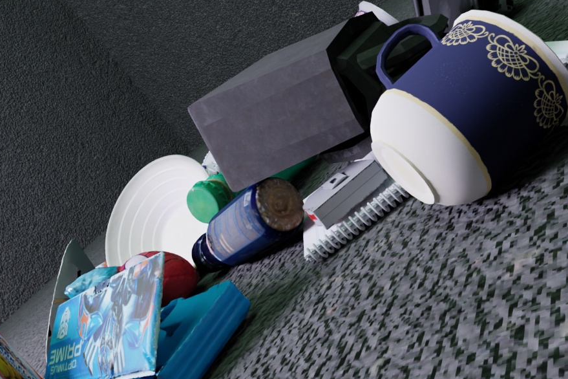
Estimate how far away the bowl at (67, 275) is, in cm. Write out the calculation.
Edges: (89, 258), (46, 358)
Real size ≈ 14.7 cm
Size in pixels = √((89 - 46)² + (358 - 258)²) = 109 px
Focal length ≈ 590 px
Distance = focal length · real size / size in pixels = 590 · 14.7 / 109 = 79.6 cm
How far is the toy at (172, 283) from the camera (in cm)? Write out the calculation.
Edges: (72, 281), (193, 291)
Real size ≈ 12.4 cm
Size in pixels = √((193 - 72)² + (291 - 281)²) = 121 px
Distance = focal length · real size / size in pixels = 590 · 12.4 / 121 = 60.5 cm
